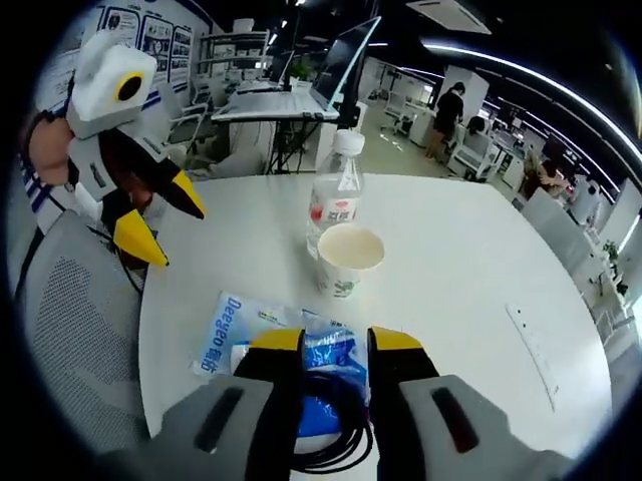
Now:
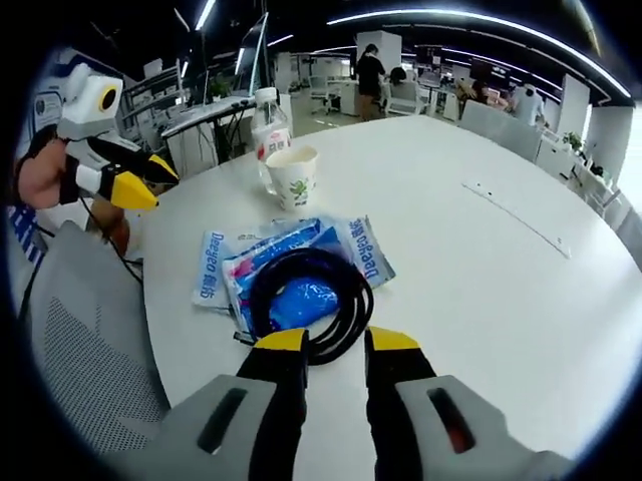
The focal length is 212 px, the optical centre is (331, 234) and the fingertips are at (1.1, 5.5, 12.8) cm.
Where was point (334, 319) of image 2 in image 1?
[334, 441]
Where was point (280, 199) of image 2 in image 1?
[319, 282]
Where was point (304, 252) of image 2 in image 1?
[326, 377]
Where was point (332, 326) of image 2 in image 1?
[330, 445]
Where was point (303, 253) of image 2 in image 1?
[324, 378]
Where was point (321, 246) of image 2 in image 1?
[344, 380]
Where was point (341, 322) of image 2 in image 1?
[339, 443]
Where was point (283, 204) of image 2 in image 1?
[321, 288]
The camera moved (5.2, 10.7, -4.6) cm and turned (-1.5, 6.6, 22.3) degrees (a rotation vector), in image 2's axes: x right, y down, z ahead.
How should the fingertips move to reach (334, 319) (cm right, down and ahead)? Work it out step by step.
Match in image 1: (334, 441)
Lens distortion: too large to triangulate
Estimated depth ≈ 17.3 cm
Right of the camera ≈ 0.3 cm
Down from the camera ≈ 7.3 cm
From the fingertips = (right, down, depth) − fingertips = (0.3, 7.3, 17.3) − (1.1, 5.5, 12.8) = (-0.8, 1.8, 4.5) cm
Between the fingers? no
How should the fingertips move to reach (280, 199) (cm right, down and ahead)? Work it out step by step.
Match in image 1: (319, 282)
Lens distortion: small
With the camera's turn undone = (319, 282) rotated by (1.5, -6.6, -22.3) degrees = (313, 282)
Disparity in y = 282 − 199 = 83 px
Pixels from centre = 282 − 234 = 48 px
Depth = (focal length × move down − pixels from centre × move ahead) / disparity = (212 × 10.7 − 48 × (-4.6)) / 83 = (2268.4 − (-220.8)) / 83 = 2489.2 / 83 = 30.0 cm
Right of the camera ≈ -7.4 cm
Down from the camera ≈ -5.1 cm
From the fingertips = (right, down, depth) − fingertips = (-7.4, -5.1, 30.0) − (1.1, 5.5, 12.8) = (-8.5, -10.6, 17.2) cm
Between the fingers? no
